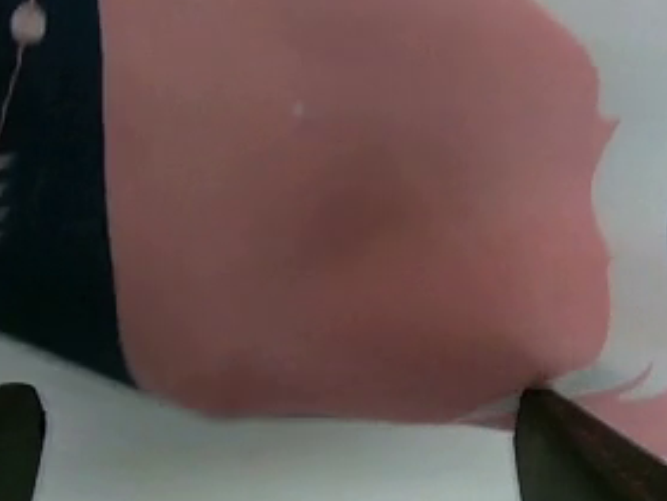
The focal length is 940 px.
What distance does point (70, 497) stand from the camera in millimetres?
181

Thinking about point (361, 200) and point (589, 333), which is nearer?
point (361, 200)

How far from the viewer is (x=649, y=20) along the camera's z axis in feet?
0.432

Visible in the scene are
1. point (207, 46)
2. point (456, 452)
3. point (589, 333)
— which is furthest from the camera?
point (456, 452)

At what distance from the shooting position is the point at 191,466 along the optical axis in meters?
0.180

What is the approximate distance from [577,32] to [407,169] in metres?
0.030

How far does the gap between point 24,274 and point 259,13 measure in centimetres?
5.3

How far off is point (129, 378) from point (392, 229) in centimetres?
5.3

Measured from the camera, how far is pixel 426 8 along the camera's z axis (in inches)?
4.90

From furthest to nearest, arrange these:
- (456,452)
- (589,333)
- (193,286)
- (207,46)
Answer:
(456,452) > (589,333) > (193,286) > (207,46)

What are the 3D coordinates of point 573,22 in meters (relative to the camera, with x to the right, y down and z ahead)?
(0.033, -0.031, 0.130)

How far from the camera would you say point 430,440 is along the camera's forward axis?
18.5 centimetres

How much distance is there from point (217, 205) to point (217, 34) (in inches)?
1.03

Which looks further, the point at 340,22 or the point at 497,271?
the point at 497,271

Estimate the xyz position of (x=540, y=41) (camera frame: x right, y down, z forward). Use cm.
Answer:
(2.8, -2.9, 13.1)

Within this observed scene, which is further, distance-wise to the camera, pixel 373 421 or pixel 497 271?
pixel 373 421

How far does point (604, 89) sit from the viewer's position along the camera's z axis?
138 mm

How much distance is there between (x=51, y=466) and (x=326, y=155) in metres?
0.085

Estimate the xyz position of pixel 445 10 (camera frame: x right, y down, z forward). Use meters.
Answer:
(0.015, -0.031, 0.125)

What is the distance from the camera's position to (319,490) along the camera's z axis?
19.1 centimetres

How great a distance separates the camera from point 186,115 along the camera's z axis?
0.127 metres

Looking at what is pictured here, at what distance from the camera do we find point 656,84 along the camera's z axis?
14.0 cm
